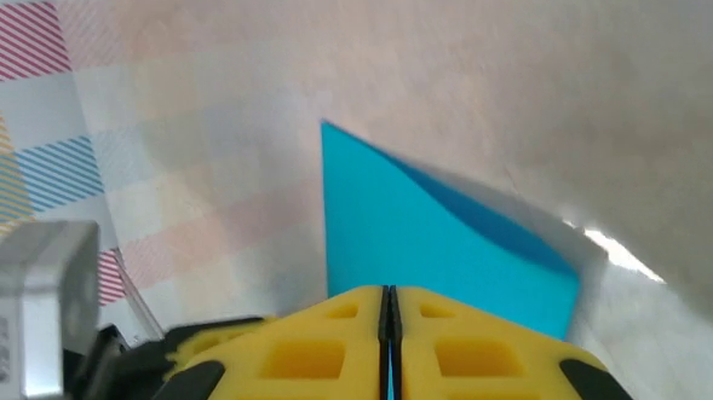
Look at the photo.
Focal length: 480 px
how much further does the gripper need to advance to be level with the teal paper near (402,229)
about 0.049 m
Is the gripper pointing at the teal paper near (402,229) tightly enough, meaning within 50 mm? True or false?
true
